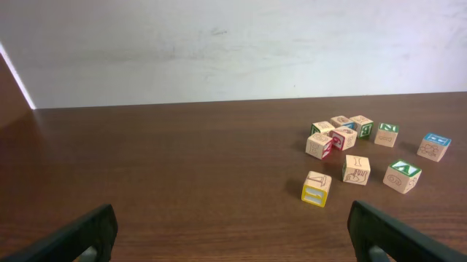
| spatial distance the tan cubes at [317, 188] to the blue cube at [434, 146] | 23.3 cm |
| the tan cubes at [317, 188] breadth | 3.1 cm |
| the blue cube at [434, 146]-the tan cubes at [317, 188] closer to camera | the tan cubes |
